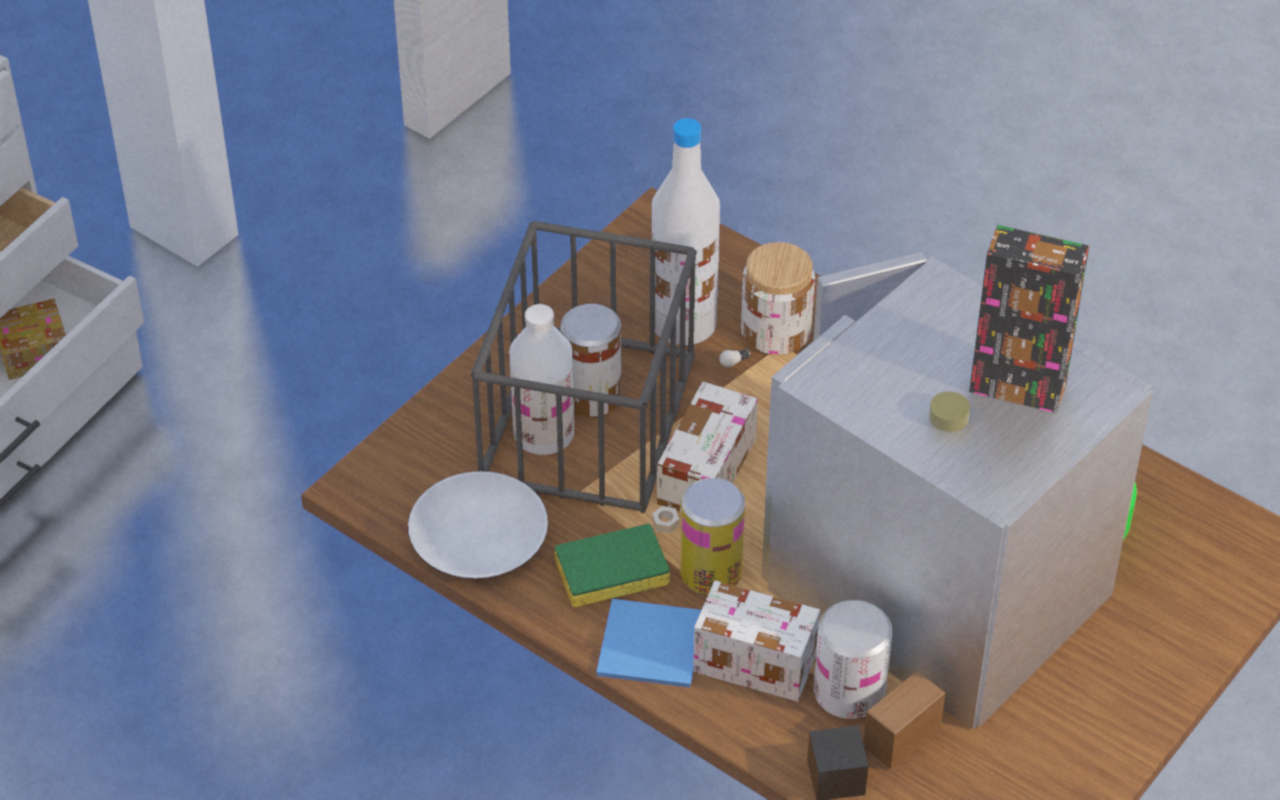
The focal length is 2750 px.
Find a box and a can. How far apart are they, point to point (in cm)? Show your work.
Box: pixel (1027, 317), depth ≈ 259.8 cm
Can: pixel (852, 658), depth ≈ 273.7 cm
Difference across the image ≈ 37.0 cm
Depth difference = 273.7 - 259.8 = 13.9 cm
Distance = sqrt(difference across the image^2 + depth difference^2) = sqrt(37.0^2 + 13.9^2) = 39.5 cm
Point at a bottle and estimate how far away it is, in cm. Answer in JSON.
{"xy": [687, 226], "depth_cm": 304.9}
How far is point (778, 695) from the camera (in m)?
2.834
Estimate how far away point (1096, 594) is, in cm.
288.6
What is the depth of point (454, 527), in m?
2.990
